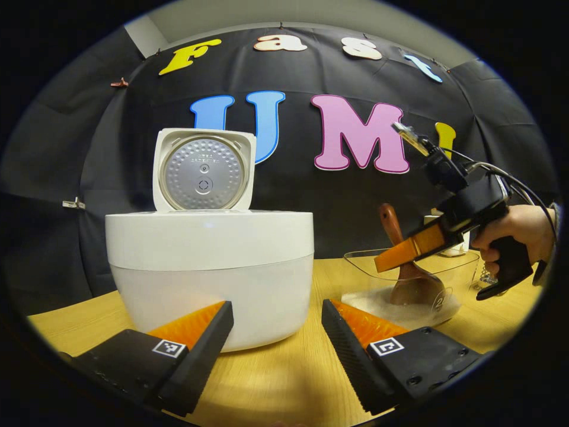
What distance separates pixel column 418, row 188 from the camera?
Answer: Maybe 60.7cm.
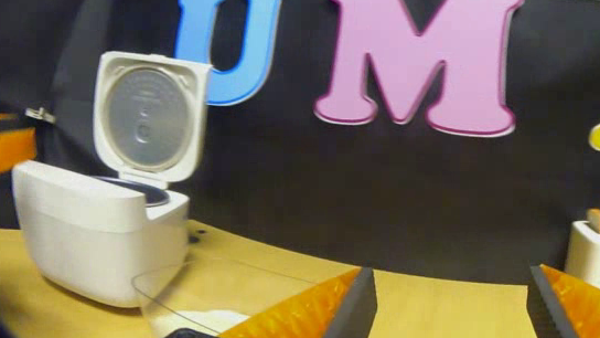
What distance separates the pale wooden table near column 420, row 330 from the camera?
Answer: Maybe 45.1cm.
